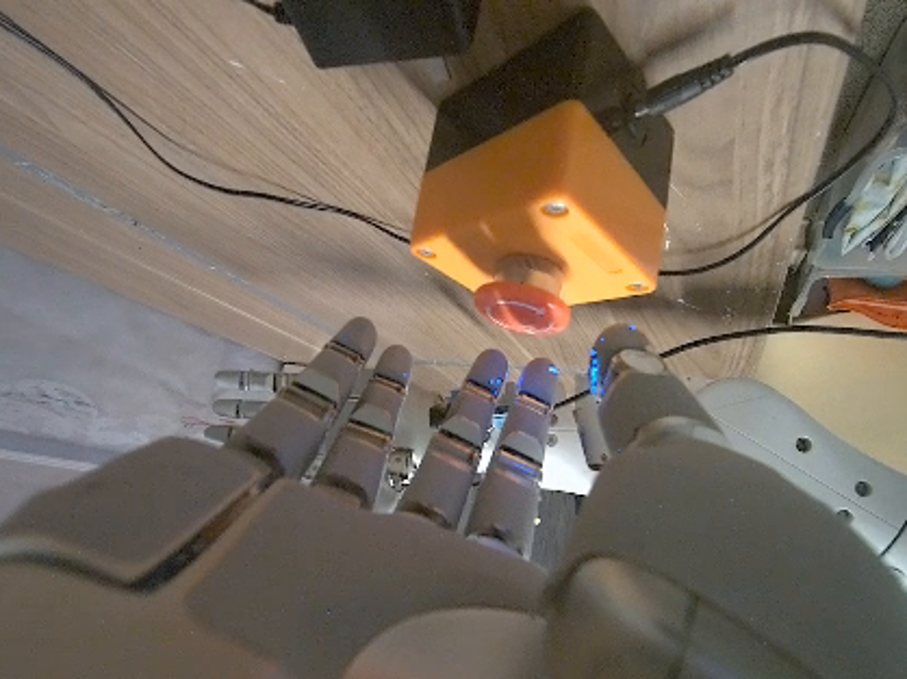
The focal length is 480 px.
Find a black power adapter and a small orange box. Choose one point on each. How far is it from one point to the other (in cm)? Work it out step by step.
Black power adapter: at (382, 24), depth ~ 14.6 cm
Small orange box: at (545, 178), depth ~ 15.7 cm
Difference across the image ~ 6.4 cm
Depth difference = 15.7 - 14.6 = 1.1 cm
Straight-line distance = sqrt(difference across the image**2 + depth difference**2) = sqrt(6.4**2 + 1.1**2) = 6.5 cm
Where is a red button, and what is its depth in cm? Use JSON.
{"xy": [524, 304], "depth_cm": 18.6}
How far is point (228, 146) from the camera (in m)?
0.274
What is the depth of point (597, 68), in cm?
16.3
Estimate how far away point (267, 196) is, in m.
0.302
